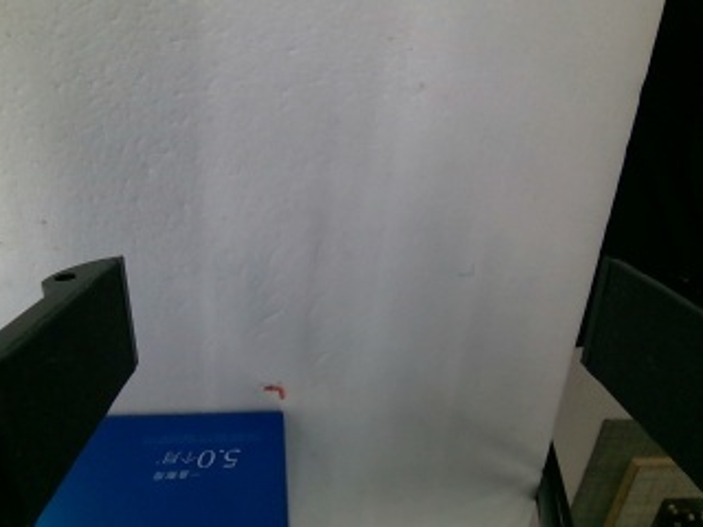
1. What's the camera's distance to the surface at (20, 80)? [m] Format: JSON
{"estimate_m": 0.156}
2. Straight-line distance, the surface at (563, 268) to the surface at (306, 38)? [m] Format: JSON
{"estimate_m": 0.150}
3. Would you say the surface at (381, 178) or the surface at (563, 268) is farther from the camera? Format: JSON
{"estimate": "surface at (563, 268)"}
4. Estimate the distance from the camera to the surface at (306, 38). [m] Format: JSON
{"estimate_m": 0.167}
